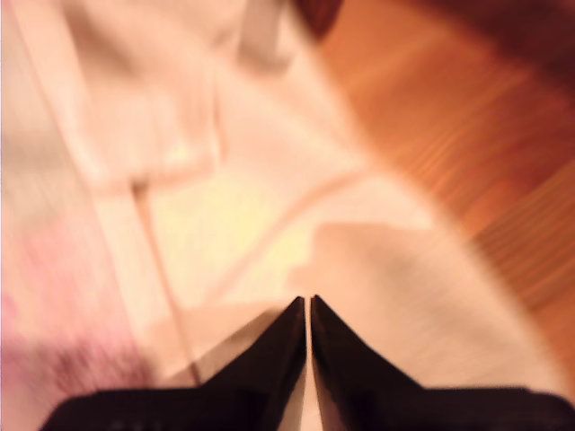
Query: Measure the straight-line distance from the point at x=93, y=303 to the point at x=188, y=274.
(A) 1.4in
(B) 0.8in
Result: (A)
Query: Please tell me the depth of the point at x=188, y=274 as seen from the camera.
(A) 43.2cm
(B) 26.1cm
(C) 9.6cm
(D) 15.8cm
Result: (D)
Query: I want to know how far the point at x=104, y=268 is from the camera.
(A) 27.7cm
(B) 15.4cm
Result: (B)
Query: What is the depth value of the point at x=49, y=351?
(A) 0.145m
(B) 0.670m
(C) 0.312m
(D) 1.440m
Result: (A)
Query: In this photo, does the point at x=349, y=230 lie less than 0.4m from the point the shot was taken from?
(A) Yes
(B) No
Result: (A)
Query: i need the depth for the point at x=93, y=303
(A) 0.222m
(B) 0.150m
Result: (B)
